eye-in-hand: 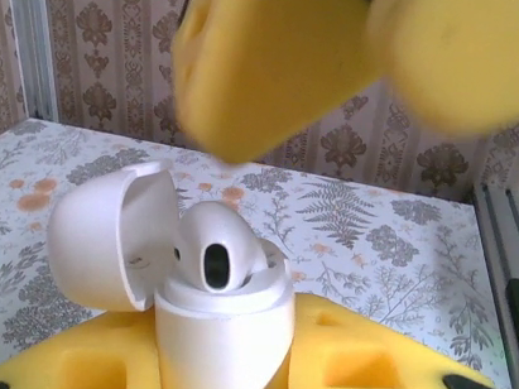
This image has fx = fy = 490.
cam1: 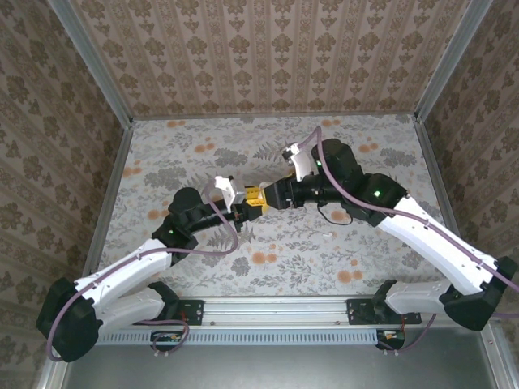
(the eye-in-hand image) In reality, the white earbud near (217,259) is twelve millimetres wide.
